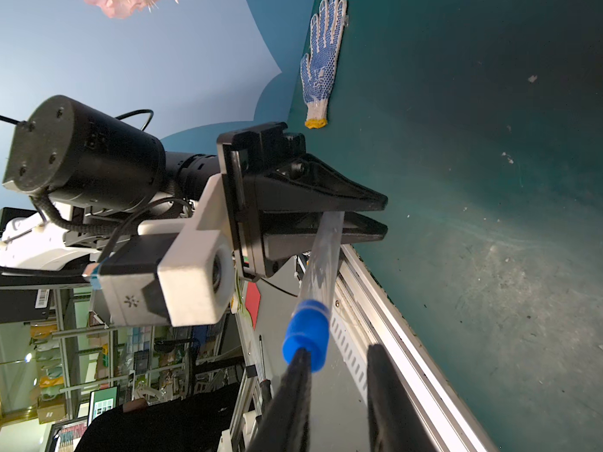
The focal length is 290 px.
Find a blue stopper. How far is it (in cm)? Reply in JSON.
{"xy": [306, 333], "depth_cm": 9.8}
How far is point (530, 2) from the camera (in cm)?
23.9
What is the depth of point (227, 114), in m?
0.672
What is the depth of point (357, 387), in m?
0.402
